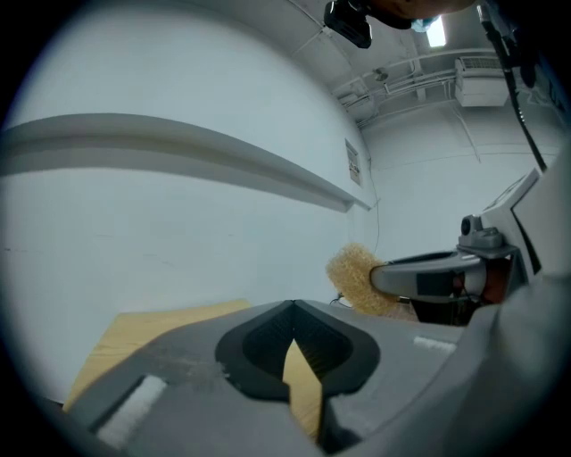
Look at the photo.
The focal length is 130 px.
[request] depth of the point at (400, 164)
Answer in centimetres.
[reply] 154.0 centimetres.
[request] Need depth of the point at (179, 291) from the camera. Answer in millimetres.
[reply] 459 millimetres.
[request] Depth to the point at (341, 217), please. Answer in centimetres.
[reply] 141.4 centimetres.
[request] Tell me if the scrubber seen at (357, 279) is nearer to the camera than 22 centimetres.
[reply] Yes.
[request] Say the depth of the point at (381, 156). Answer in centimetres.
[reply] 172.3 centimetres.
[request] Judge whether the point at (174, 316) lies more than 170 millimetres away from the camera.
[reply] Yes.
